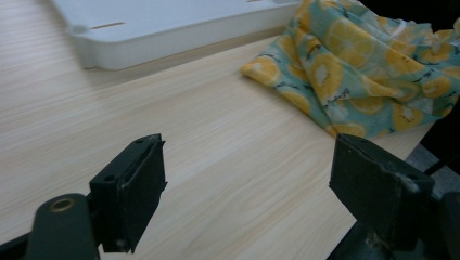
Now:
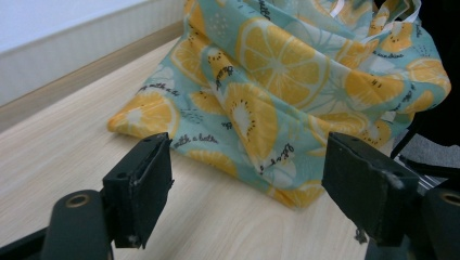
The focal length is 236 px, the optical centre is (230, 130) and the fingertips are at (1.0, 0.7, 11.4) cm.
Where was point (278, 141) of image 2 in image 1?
[341, 86]
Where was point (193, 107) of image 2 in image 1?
[288, 71]
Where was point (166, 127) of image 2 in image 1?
[274, 75]
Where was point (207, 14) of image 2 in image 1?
[313, 15]
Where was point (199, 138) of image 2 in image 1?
[291, 85]
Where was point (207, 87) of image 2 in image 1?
[297, 63]
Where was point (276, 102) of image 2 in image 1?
[344, 64]
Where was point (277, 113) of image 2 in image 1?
[343, 70]
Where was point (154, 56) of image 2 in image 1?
[263, 42]
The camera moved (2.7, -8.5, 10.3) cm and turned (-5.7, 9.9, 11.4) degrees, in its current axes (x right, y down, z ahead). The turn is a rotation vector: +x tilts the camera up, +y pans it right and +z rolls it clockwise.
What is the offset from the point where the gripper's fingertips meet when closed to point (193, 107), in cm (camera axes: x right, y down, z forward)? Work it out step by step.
Same point in image 1: (288, 71)
Lens distortion: small
Corrected for the turn = (288, 71) rotated by (5.7, -9.9, -11.4) degrees = (232, 41)
Disparity in y = 41 - 107 = -66 px
Pixels from centre = 41 - 130 = -89 px
Depth = (focal length * move down - pixels from centre * move ahead) / disparity = (236 * (-8.5) - (-89) * 10.3) / (-66) = (-2006 - (-916.7)) / (-66) = -1089.3 / (-66) = 16.5 cm
Right of the camera = (x - centre x) * depth / focal length = (193 - 230) * 16.5 / 236 = -2.6 cm
Down from the camera = (y - centre y) * depth / focal length = (107 - 130) * 16.5 / 236 = -1.6 cm
From the fingertips = (right, down, depth) - fingertips = (-2.6, -1.6, 16.5) - (1.0, 0.7, 11.4) = (-3.6, -2.3, 5.1) cm
Would closing now pinch that exact spot? no
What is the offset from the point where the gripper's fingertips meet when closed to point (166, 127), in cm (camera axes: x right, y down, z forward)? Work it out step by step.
Same point in image 1: (274, 75)
Lens distortion: small
Corrected for the turn = (274, 75) rotated by (5.7, -9.9, -11.4) degrees = (219, 47)
Disparity in y = 47 - 127 = -80 px
Pixels from centre = 47 - 130 = -83 px
Depth = (focal length * move down - pixels from centre * move ahead) / disparity = (236 * (-8.5) - (-83) * 10.3) / (-80) = (-2006 - (-854.9)) / (-80) = -1151.1 / (-80) = 14.4 cm
Right of the camera = (x - centre x) * depth / focal length = (166 - 230) * 14.4 / 236 = -3.9 cm
Down from the camera = (y - centre y) * depth / focal length = (127 - 130) * 14.4 / 236 = -0.2 cm
From the fingertips = (right, down, depth) - fingertips = (-3.9, -0.2, 14.4) - (1.0, 0.7, 11.4) = (-4.9, -0.9, 3.0) cm
Would closing now pinch that exact spot? no
